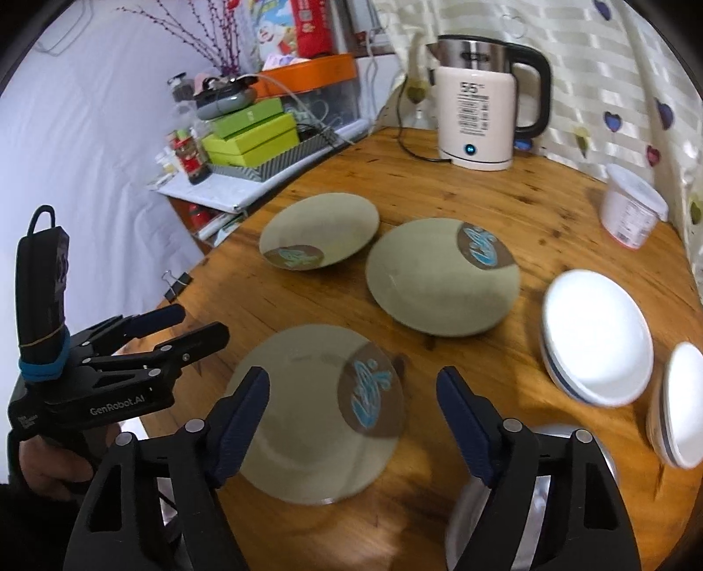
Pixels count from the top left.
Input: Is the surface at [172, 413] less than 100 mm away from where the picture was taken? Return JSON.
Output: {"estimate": false}
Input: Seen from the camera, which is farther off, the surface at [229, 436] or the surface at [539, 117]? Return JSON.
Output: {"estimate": "surface at [539, 117]"}
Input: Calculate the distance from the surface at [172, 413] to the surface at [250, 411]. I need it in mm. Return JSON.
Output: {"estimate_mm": 212}
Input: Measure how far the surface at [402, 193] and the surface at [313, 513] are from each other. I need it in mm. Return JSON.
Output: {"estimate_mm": 389}
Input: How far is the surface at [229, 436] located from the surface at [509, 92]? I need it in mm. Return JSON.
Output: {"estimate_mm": 500}
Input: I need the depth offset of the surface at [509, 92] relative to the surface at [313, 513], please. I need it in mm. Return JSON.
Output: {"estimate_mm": 121}
